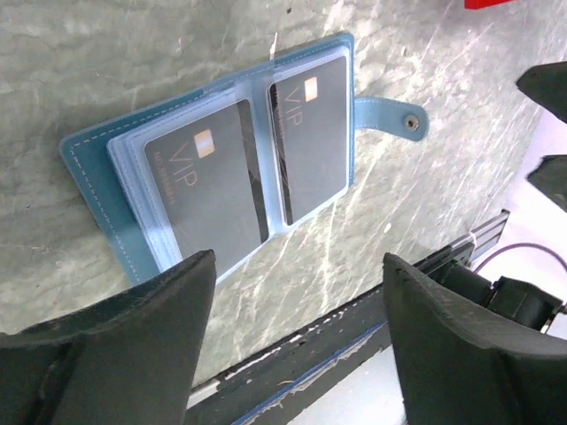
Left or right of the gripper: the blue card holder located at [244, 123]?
left
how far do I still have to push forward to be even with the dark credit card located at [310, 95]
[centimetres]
~9.0 cm
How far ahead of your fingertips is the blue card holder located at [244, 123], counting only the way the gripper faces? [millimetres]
~62 mm
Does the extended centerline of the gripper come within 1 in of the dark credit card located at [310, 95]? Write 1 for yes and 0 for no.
1
